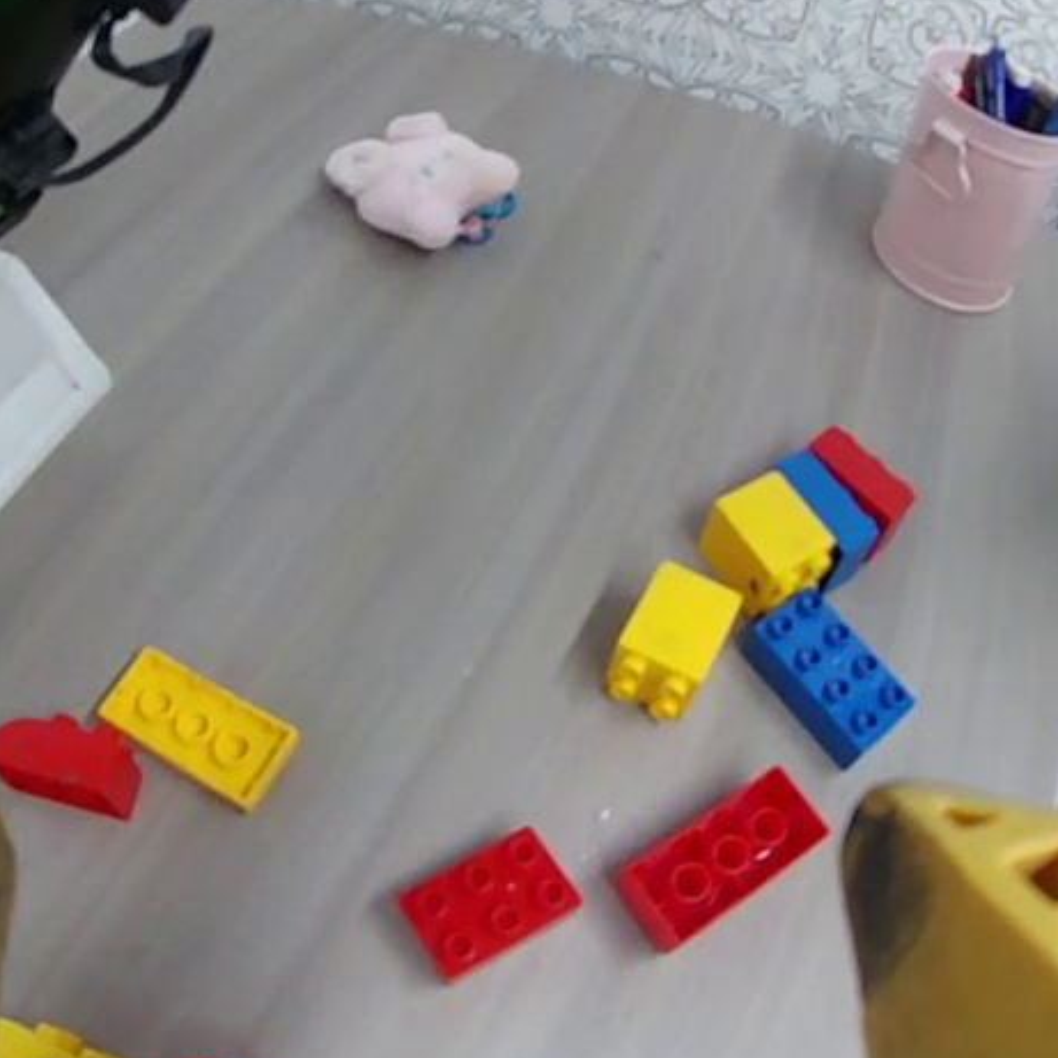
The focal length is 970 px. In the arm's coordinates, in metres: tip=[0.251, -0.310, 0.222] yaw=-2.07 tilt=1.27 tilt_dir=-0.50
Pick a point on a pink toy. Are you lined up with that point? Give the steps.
Pink toy: at (423, 184)
Going straight down, the gripper lands at: (423, 1046)
Gap right in the picture ≈ 0.007 m
Gap up in the picture ≈ 0.372 m
Picture right, in the arm's axes = (cos(yaw), sin(yaw)) = (cos(-2.07), sin(-2.07)) = (-0.479, -0.878)
Picture up, in the arm's axes = (-sin(yaw), cos(yaw)) = (0.878, -0.479)
Move = gap right · picture right + gap up · picture up = 0.007 · (-0.479, -0.878) + 0.372 · (0.878, -0.479) = (0.323, -0.184) m
Goal = tip + move = (0.251, -0.310) + (0.323, -0.184) = (0.574, -0.494) m
Distance to move = √(0.323² + (-0.184)²) = 0.372 m
Lined up (within 0.02 m)? 0.372 ≥ 0.02, so no
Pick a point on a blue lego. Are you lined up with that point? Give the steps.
Blue lego: at (811, 659)
Going straight down, the gripper lands at: (423, 1046)
Gap right in the picture ≈ 0.139 m
Gap up in the picture ≈ 0.121 m
Picture right, in the arm's axes = (cos(yaw), sin(yaw)) = (cos(-2.07), sin(-2.07)) = (-0.479, -0.878)
Picture up, in the arm's axes = (-sin(yaw), cos(yaw)) = (0.878, -0.479)
Move = gap right · picture right + gap up · picture up = 0.139 · (-0.479, -0.878) + 0.121 · (0.878, -0.479) = (0.040, -0.180) m
Goal = tip + move = (0.251, -0.310) + (0.040, -0.180) = (0.291, -0.490) m
Distance to move = √(0.040² + (-0.180)²) = 0.184 m
Lined up (within 0.02 m)? 0.184 ≥ 0.02, so no
